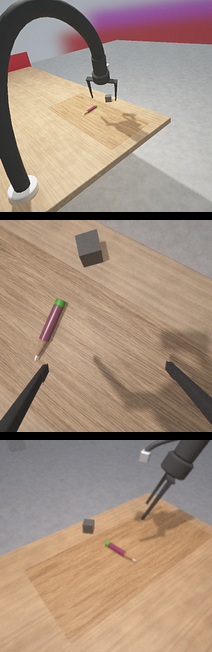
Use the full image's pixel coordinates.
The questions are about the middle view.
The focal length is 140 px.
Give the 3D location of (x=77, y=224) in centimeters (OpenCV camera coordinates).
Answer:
(-5.2, -18.3, 25.5)

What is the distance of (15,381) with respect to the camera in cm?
23.7

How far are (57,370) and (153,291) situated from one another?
203 mm

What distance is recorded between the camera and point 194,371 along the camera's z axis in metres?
0.222

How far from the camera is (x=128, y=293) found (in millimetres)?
238

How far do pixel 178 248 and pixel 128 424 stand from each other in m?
0.943

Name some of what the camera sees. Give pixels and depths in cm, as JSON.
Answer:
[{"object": "marker", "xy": [50, 325], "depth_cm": 22.5}, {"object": "block", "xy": [89, 248], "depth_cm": 21.3}]

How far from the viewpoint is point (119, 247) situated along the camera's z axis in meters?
0.246

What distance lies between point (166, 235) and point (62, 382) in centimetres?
98.3

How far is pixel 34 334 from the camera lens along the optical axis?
0.794ft

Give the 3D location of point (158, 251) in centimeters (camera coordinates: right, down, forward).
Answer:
(30.0, -43.4, 86.5)

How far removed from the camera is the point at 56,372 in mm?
234

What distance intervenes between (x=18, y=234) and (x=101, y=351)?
0.898 ft

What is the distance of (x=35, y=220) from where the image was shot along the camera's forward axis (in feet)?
0.858

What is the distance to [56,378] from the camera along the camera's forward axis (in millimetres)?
233
